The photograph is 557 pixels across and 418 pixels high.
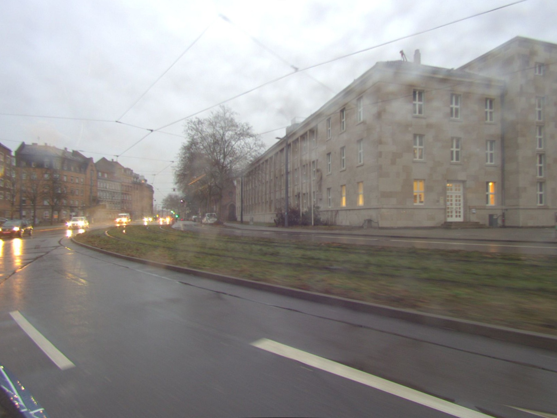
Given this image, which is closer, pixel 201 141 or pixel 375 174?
pixel 375 174

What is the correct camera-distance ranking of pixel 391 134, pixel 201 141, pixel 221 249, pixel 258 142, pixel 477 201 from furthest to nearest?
pixel 258 142, pixel 201 141, pixel 477 201, pixel 391 134, pixel 221 249

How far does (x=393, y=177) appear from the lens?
26.7 meters

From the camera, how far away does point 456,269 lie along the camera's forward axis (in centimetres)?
863

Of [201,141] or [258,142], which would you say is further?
[258,142]

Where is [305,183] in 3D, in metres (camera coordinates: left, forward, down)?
(-3.41, 42.99, -3.03)

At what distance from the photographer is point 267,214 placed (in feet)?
207

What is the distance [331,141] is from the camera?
35.0 meters

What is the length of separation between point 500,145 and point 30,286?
33.7 m

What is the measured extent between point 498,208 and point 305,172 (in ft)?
69.1

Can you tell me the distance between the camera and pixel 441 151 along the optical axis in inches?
1101

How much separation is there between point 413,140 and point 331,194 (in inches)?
393

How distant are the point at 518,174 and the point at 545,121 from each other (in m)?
5.30

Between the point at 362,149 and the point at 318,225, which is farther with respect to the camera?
the point at 318,225

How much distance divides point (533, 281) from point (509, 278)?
0.47m

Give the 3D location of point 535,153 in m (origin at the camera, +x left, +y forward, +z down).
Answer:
(-21.47, 28.68, -4.52)

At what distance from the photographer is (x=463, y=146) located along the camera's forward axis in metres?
28.5

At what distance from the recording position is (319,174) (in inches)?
1469

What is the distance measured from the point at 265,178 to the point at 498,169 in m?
40.2

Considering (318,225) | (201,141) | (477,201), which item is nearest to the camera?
(477,201)

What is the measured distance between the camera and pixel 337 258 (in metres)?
11.2

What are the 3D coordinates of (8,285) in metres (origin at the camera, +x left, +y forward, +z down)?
(6.03, 7.88, 1.66)

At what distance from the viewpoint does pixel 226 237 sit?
2372 cm
